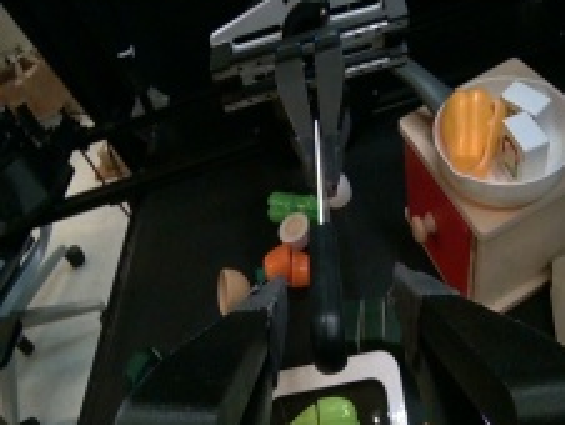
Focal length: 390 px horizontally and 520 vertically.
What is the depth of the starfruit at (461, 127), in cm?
29.9
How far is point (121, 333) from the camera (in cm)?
48.6
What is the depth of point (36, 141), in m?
0.653
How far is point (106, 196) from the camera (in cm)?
63.0
